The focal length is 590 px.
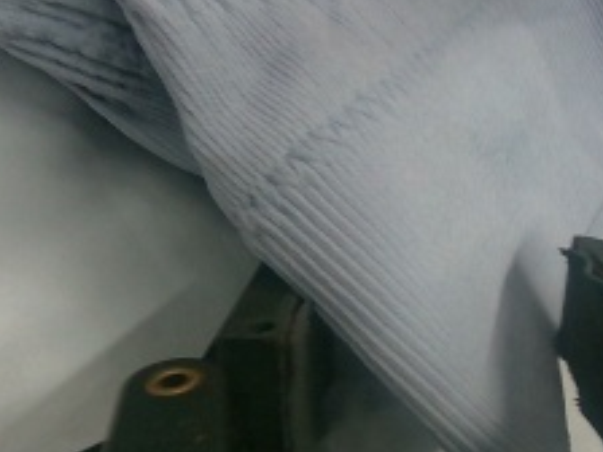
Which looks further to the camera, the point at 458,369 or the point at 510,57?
the point at 510,57

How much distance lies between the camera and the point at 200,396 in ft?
0.218

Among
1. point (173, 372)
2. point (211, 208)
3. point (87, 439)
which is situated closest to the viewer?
point (173, 372)

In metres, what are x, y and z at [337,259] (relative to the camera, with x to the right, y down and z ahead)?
(0.005, 0.005, 0.083)

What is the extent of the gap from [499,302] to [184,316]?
0.055m

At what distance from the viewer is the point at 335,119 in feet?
0.294

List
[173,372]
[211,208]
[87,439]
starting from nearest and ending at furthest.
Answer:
[173,372] → [87,439] → [211,208]

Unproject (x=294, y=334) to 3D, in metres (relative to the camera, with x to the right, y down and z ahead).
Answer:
(-0.001, 0.014, 0.075)

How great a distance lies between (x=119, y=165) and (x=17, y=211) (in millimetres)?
19

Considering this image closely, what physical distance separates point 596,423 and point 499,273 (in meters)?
0.029

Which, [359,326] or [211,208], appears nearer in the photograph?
[359,326]

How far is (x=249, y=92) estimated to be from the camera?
87 millimetres

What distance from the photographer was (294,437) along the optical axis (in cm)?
7.3

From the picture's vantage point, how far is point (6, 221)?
0.107 metres

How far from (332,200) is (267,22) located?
0.093 feet

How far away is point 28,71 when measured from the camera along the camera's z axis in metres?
0.120

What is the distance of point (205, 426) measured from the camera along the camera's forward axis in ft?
0.202

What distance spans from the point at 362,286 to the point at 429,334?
0.013 meters

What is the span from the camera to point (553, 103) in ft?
0.427

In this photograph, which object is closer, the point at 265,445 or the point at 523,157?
the point at 265,445

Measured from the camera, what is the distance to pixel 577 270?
0.291ft

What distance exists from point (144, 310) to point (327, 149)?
0.045 meters

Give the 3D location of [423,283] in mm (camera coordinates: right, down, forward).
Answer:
(19, 9, 87)
